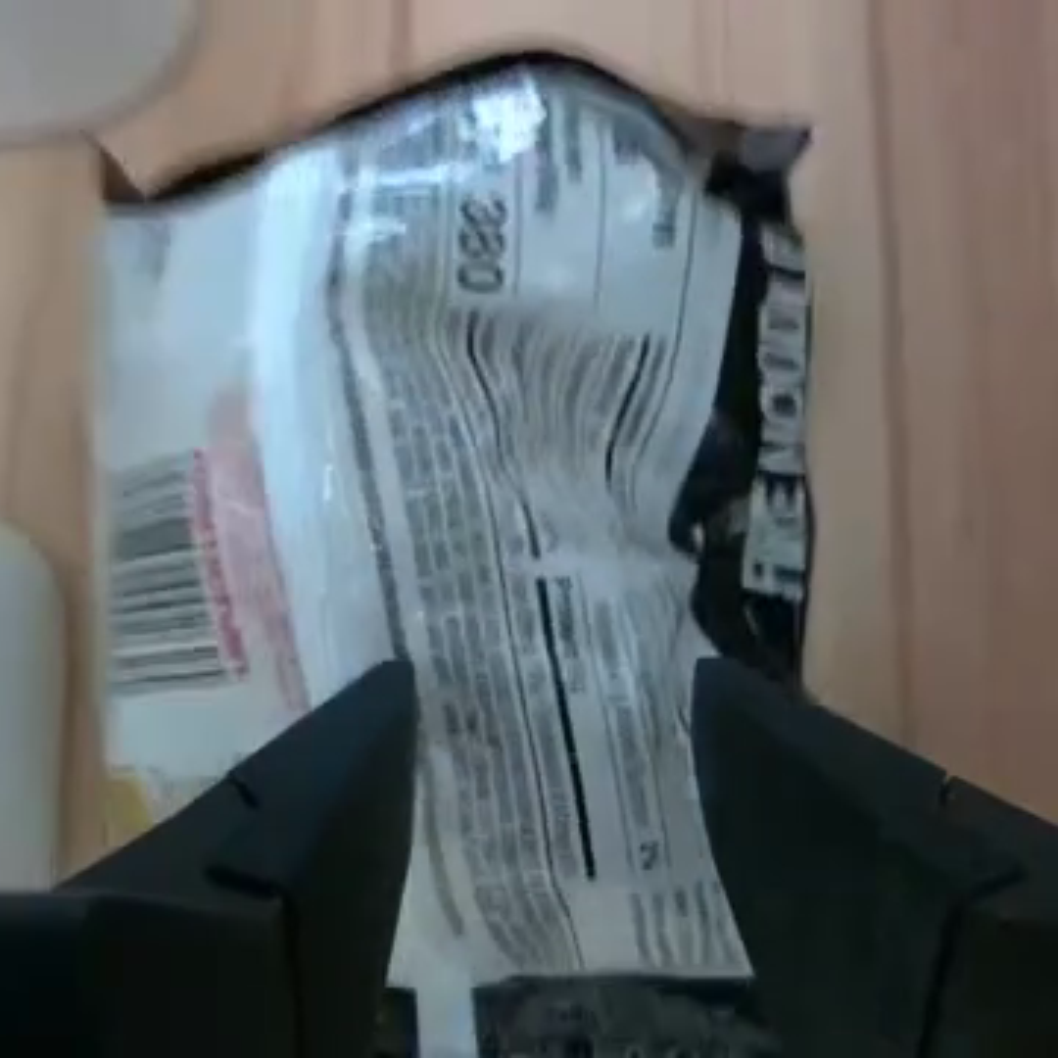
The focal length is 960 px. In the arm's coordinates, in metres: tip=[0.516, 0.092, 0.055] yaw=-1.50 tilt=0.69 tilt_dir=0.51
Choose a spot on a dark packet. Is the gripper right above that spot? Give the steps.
Dark packet: at (498, 468)
Spot straight below the gripper: (557, 708)
Error right in the picture: about -0.005 m
Error up in the picture: about 0.027 m
Picture right, in the arm's axes = (cos(yaw), sin(yaw)) = (cos(-1.50), sin(-1.50)) = (0.071, -0.997)
Picture up, in the arm's axes = (-sin(yaw), cos(yaw)) = (0.997, 0.071)
Move = error right * picture right + error up * picture up = -0.005 * (0.071, -0.997) + 0.027 * (0.997, 0.071) = (0.027, 0.007) m
Target = tip + move = (0.516, 0.092) + (0.027, 0.007) = (0.543, 0.099) m
Distance to move = sqrt(0.027^2 + 0.007^2) = 0.028 m
Lined up (within 0.02 m)? 0.028 >= 0.02, so no
